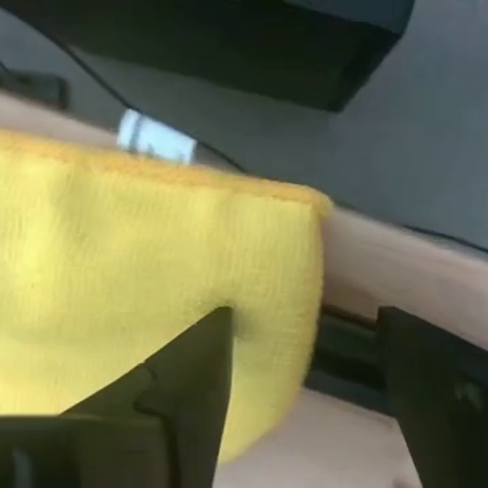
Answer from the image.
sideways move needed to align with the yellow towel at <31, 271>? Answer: left: 7.2 cm
